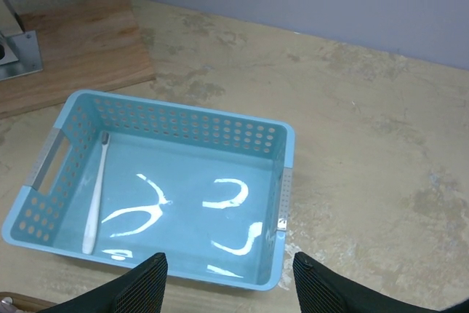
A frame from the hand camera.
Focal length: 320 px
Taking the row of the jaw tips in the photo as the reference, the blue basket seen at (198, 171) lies above it.
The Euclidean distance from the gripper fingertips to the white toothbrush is 0.336 metres.
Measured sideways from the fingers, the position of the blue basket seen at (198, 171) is 0.047 metres left.
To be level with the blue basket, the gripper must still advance 0.264 metres.
